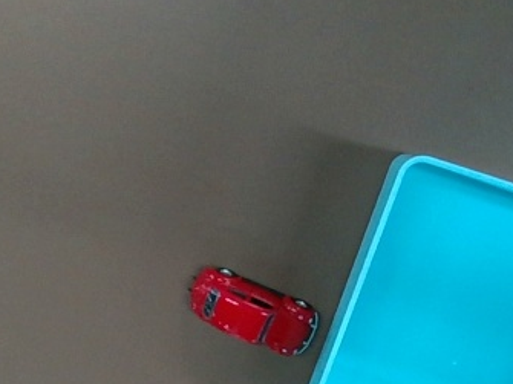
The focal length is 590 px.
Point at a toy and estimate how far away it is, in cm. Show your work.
Position in the image: (254, 309)
Endpoints: (190, 287), (313, 337)
Size in pixels = √((313 − 190)² + (337 − 287)²) = 133 px
Physical size ≈ 10.8 cm
Distance from the camera = focal length × physical size / size in pixels = 590 × 10.8 / 133 = 47.9 cm
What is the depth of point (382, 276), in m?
0.476
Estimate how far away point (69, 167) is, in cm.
47.0
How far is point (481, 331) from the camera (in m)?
0.481
